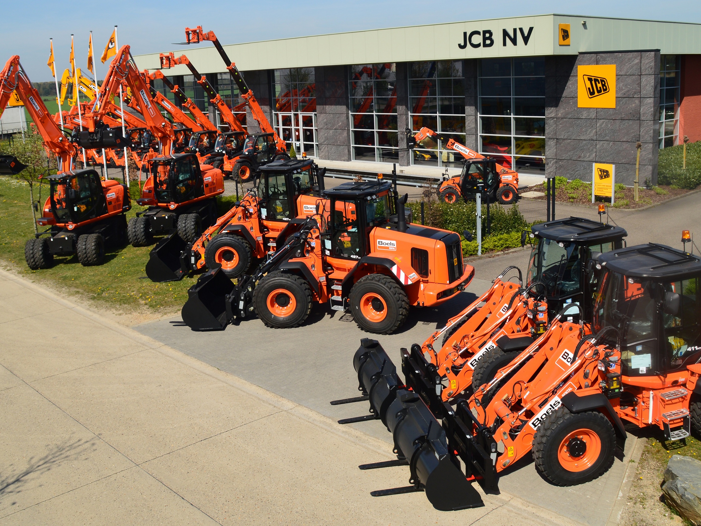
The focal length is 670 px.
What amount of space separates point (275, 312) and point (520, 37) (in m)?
17.9

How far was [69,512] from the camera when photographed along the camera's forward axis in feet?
24.3

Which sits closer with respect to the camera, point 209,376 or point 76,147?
point 209,376

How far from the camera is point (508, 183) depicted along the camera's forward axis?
22.7 m

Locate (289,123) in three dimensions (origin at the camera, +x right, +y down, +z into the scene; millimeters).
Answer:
(-3645, -8330, 39856)

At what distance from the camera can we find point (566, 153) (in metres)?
26.1

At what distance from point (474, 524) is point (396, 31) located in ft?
89.1

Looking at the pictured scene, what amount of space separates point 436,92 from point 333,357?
2186 centimetres

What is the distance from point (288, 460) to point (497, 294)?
380 centimetres

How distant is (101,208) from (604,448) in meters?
16.3

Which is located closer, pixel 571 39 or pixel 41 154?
pixel 571 39

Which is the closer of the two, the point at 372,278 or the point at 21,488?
the point at 21,488

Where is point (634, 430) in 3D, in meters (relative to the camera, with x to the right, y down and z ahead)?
(3.60, 2.11, 8.27)

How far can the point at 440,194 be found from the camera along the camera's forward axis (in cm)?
2240

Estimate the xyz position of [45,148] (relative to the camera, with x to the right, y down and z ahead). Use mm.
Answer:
(-13828, -5179, 30843)

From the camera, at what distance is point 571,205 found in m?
22.7

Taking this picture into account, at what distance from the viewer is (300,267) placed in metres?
13.0

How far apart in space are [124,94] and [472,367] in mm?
29362

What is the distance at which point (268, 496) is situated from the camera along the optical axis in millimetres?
7430

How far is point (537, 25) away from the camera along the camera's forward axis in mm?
24870

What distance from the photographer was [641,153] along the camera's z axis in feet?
78.4

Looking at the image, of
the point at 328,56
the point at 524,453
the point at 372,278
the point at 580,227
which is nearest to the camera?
the point at 524,453

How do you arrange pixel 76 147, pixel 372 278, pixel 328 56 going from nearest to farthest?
1. pixel 372 278
2. pixel 76 147
3. pixel 328 56
